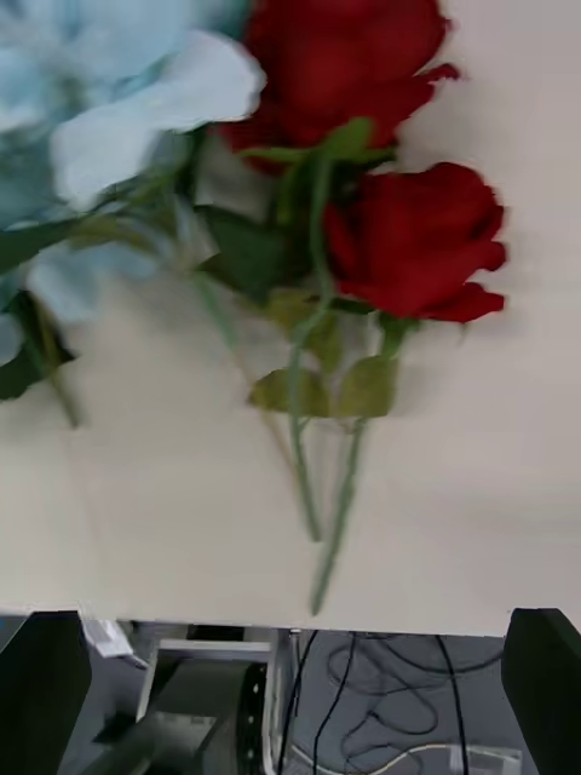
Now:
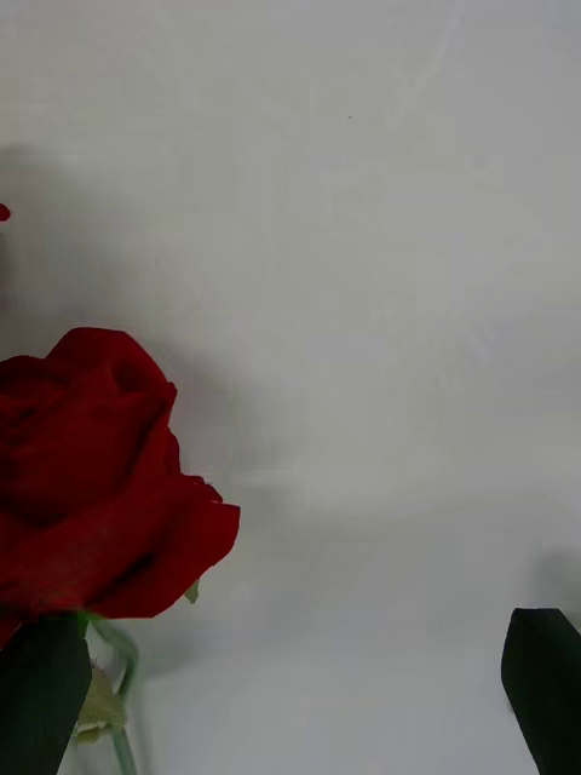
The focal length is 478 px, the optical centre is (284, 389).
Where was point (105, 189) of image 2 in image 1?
[480, 70]
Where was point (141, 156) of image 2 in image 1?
[510, 50]
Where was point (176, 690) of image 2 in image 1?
[390, 432]
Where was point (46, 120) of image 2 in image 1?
[461, 17]
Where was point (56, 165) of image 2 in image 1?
[455, 49]
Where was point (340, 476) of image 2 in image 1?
[558, 308]
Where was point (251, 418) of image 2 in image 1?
[513, 249]
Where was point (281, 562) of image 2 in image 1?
[493, 360]
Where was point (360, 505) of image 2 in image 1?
[564, 334]
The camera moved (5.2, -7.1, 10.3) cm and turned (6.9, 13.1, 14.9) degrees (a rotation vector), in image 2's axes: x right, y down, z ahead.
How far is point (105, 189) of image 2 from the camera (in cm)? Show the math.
Same point in image 1: (480, 70)
Lens distortion: small
With the camera's turn undone = (480, 70) rotated by (-6.9, -13.1, -14.9) degrees = (284, 137)
Shift in x = 284 - 105 = 179 px
Pixels from centre = 284 - 284 = 0 px
Depth = (focal length * move right - pixels from centre * move ahead) / shift = (478 * 5.2 - 0 * 10.3) / 179 = (2485.6 - 0) / 179 = 2485.6 / 179 = 13.9 cm
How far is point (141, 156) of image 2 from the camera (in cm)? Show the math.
Same point in image 1: (510, 50)
Lens distortion: small
With the camera's turn undone = (510, 50) rotated by (-6.9, -13.1, -14.9) degrees = (304, 118)
Shift in x = 304 - 141 = 163 px
Pixels from centre = 304 - 284 = 20 px
Depth = (focal length * move right - pixels from centre * move ahead) / shift = (478 * 5.2 - 20 * 10.3) / 163 = (2485.6 - 206) / 163 = 2279.6 / 163 = 14.0 cm
